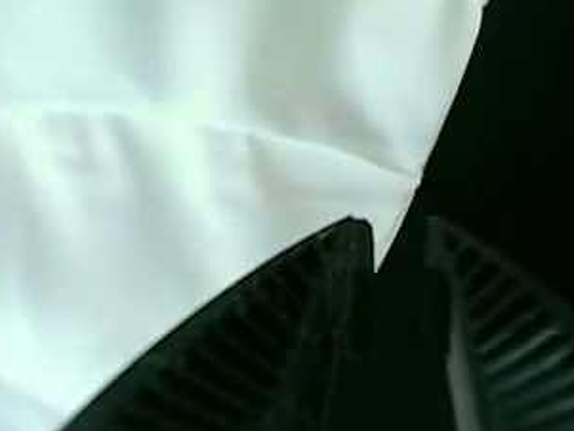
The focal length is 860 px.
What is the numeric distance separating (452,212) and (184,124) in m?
0.084

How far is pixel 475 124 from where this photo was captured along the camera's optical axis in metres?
0.253

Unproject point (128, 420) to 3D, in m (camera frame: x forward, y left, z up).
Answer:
(0.095, 0.016, -0.021)

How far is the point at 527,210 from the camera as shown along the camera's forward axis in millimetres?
256

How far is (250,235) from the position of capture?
0.219 metres

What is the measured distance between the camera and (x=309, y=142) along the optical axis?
0.218 metres

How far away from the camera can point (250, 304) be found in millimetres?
114

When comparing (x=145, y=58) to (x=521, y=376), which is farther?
(x=145, y=58)

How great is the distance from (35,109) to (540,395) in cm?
15.8

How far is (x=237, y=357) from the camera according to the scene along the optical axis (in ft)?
0.343

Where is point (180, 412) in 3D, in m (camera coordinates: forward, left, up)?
(0.097, 0.011, -0.020)

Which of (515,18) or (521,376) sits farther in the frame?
(515,18)

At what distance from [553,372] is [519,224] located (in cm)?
16.4

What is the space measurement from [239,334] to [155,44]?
12.7 centimetres

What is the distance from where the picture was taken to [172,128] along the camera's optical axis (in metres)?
0.219

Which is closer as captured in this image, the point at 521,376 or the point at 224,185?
the point at 521,376

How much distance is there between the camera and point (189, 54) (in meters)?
0.219

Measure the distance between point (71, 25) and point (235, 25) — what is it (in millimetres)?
40

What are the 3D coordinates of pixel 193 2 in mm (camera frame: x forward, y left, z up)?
(219, 24, 54)

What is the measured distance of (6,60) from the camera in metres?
0.217
